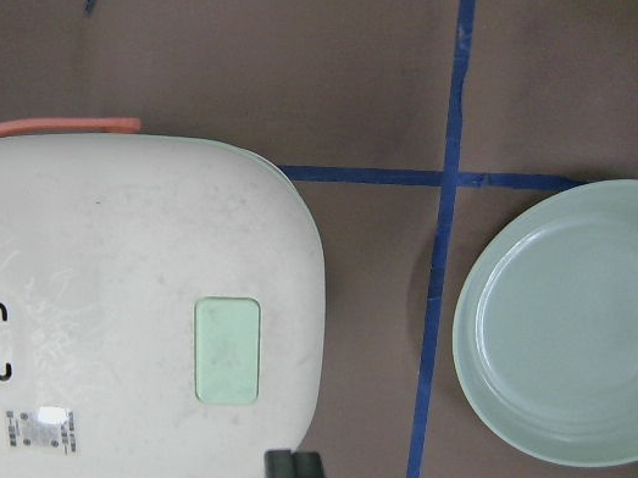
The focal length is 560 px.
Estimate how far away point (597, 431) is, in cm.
40.6
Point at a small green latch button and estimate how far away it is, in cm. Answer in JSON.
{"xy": [227, 323], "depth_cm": 22.3}
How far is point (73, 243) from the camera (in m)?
0.219
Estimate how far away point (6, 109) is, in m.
0.392
